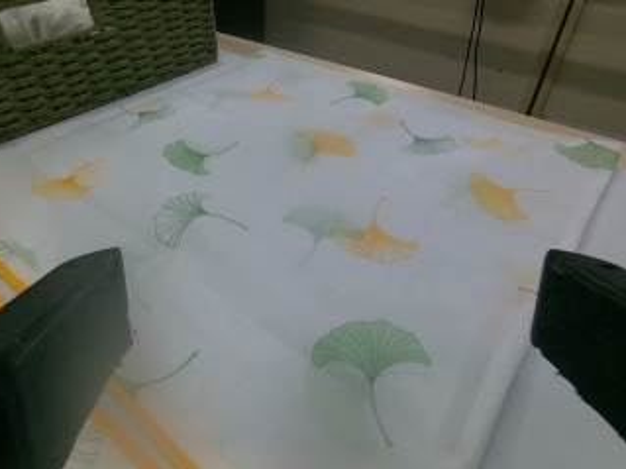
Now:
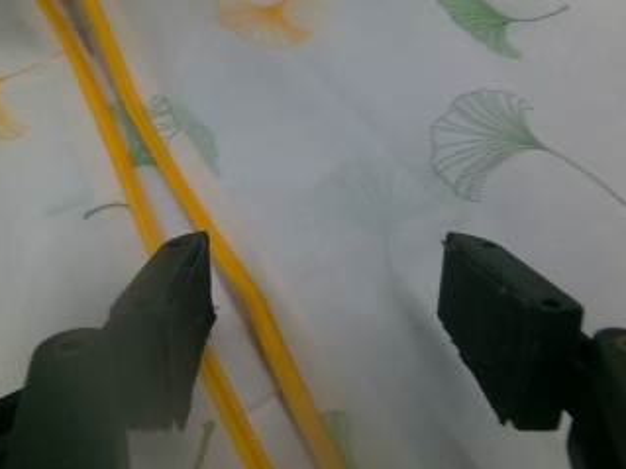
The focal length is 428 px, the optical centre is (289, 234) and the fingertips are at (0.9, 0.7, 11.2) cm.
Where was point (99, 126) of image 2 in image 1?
out of view
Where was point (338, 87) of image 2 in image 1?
[106, 211]
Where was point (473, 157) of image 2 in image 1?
[175, 227]
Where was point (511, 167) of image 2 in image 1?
[193, 227]
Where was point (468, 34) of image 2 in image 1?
[178, 168]
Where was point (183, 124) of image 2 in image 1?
[14, 251]
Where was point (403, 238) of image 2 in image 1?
[139, 274]
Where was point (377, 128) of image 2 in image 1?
[127, 225]
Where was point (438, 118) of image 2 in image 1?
[157, 213]
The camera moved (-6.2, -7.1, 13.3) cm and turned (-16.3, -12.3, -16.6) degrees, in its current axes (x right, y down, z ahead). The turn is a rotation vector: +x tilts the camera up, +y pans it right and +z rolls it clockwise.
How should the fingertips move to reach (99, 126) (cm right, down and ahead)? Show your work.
In image 1: out of view, so can't triangulate
Depth ≈ 15.4 cm
Right of the camera = (x - centre x) · depth / focal length = (99 - 289) · 15.4 / 428 = -6.8 cm
Down from the camera = (y - centre y) · depth / focal length = (126 - 234) · 15.4 / 428 = -3.9 cm
Offset = (right, down, depth) - fingertips = (-6.8, -3.9, 15.4) - (0.9, 0.7, 11.2) = (-7.7, -4.6, 4.2) cm
Between the fingers? no
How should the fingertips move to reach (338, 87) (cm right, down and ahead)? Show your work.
In image 1: (106, 211)
Lens distortion: small
Without the rotation = (106, 211) rotated by (16.3, 12.3, 16.6) degrees = (229, 50)
Parallax in x = 229 - 338 = -109 px
Pixels from centre = 229 - 289 = -60 px
Depth = (focal length · move right - pixels from centre · move ahead) / parallax = (428 · (-6.2) - (-60) · 13.3) / (-109) = (-2653.6 - (-798)) / (-109) = -1855.6 / (-109) = 17.0 cm
Right of the camera = (x - centre x) · depth / focal length = (338 - 289) · 17.0 / 428 = 1.9 cm
Down from the camera = (y - centre y) · depth / focal length = (87 - 234) · 17.0 / 428 = -5.8 cm
Offset = (right, down, depth) - fingertips = (1.9, -5.8, 17.0) - (0.9, 0.7, 11.2) = (1.0, -6.5, 5.8) cm
Between the fingers? no
